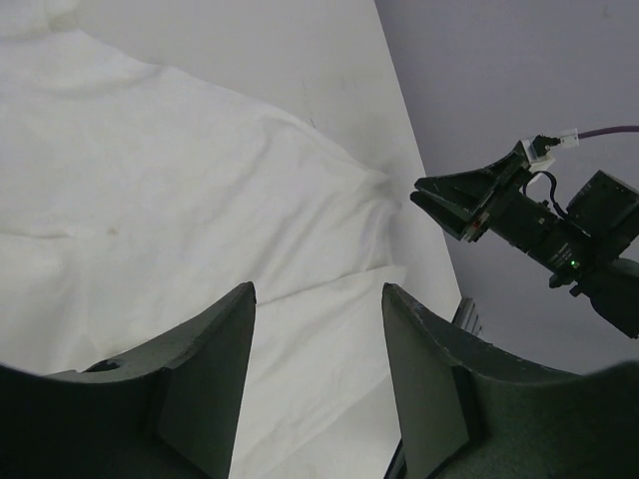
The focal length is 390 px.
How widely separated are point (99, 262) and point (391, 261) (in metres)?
0.392

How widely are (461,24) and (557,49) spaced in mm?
148

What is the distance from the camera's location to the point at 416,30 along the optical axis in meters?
0.657

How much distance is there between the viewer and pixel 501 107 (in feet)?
2.114

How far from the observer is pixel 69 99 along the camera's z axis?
23.3 centimetres

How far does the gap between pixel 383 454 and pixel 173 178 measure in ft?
1.306

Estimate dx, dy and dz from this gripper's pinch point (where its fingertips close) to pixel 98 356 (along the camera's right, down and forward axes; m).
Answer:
(-0.128, 0.047, 0.076)

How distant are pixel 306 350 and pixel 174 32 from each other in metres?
0.292

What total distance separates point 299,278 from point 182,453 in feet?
1.008

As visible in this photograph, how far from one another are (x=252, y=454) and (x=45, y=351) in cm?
17.3

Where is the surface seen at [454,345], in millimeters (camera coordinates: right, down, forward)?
(29, 22, 86)

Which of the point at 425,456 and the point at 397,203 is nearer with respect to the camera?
the point at 425,456

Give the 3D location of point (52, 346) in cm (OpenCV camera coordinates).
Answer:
(-14.4, 5.4, 20.8)

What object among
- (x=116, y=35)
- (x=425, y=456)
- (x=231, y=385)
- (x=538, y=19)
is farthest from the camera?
(x=538, y=19)

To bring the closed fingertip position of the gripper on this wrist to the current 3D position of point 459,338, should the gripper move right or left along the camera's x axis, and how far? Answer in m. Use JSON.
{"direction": "right", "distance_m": 0.034}

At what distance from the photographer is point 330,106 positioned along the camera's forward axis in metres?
0.478

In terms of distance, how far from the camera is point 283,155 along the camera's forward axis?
1.275 ft

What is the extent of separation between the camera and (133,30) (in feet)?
0.903

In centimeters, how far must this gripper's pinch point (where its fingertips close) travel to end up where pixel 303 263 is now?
24.0

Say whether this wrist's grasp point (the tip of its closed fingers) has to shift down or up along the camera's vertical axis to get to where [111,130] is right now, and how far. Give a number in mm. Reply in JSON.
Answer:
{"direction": "up", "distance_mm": 92}

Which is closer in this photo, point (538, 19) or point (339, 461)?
point (339, 461)

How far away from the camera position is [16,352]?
7.66 inches

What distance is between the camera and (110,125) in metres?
0.251

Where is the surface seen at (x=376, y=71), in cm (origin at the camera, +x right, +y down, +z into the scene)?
(8.6, -26.9, 60.1)

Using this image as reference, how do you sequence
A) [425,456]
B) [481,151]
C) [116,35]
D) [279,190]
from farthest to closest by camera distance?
1. [481,151]
2. [279,190]
3. [116,35]
4. [425,456]

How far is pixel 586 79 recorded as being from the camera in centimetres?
57.6
